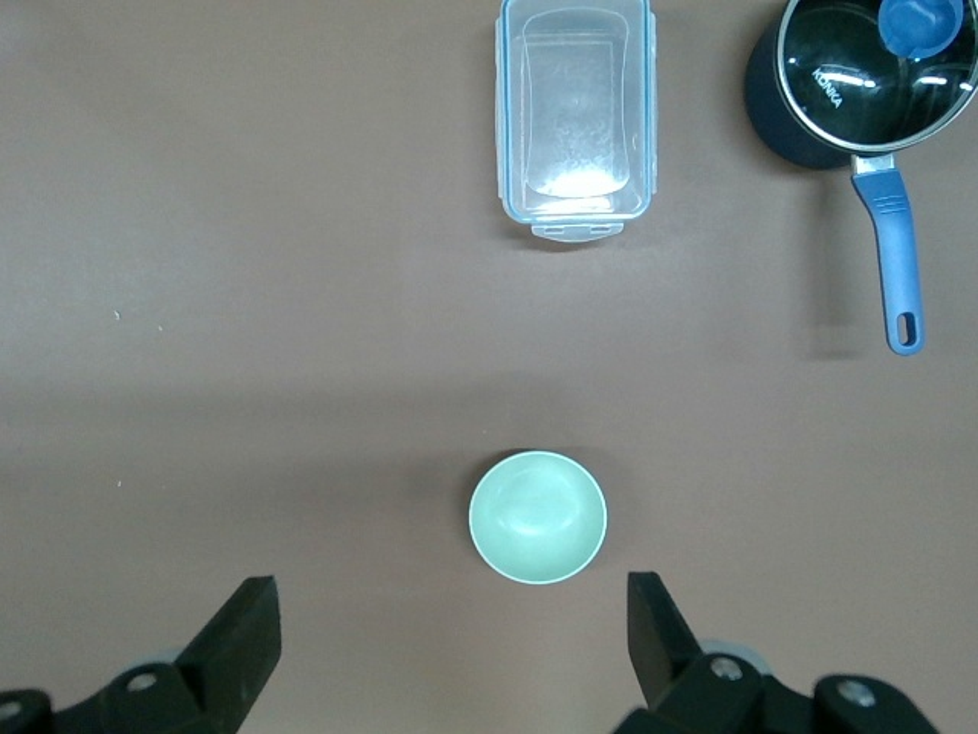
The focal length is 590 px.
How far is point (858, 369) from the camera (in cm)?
60.5
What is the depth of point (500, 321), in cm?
61.4
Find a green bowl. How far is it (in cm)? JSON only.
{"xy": [537, 517], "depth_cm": 62.9}
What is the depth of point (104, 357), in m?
0.63
